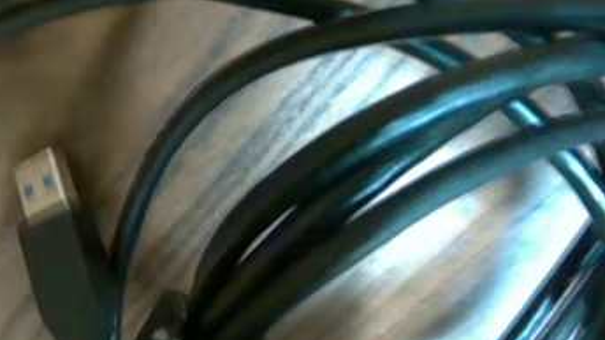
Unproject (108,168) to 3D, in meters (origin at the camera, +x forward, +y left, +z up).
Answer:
(0.122, 0.043, 0.000)

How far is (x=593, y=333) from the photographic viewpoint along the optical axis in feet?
0.438

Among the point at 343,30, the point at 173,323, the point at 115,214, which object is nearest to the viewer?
the point at 173,323

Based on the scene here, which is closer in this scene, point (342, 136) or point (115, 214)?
point (342, 136)

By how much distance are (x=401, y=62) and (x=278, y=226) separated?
4.9cm

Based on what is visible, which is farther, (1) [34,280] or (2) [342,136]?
(1) [34,280]

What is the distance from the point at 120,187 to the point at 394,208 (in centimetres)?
6.3

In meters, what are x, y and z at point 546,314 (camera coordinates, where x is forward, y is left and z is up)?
(0.137, -0.052, -0.031)

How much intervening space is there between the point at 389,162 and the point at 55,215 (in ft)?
0.222

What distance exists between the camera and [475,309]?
15.3 centimetres

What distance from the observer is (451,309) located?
152 mm

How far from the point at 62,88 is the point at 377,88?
0.067 m

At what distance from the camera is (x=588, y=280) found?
133 mm

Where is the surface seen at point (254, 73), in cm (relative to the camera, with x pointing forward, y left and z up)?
(11.0, 1.0, 1.9)

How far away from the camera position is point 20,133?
11.6 centimetres

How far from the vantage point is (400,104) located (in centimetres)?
9.3

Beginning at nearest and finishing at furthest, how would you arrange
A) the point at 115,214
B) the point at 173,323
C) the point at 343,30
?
the point at 173,323
the point at 343,30
the point at 115,214

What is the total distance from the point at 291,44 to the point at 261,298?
46mm

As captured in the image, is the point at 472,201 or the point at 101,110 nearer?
the point at 101,110

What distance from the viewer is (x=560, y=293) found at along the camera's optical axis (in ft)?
0.444

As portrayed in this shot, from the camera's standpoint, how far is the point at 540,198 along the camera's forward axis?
0.142m

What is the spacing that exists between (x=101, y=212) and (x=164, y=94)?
0.104 ft

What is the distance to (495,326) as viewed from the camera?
156mm
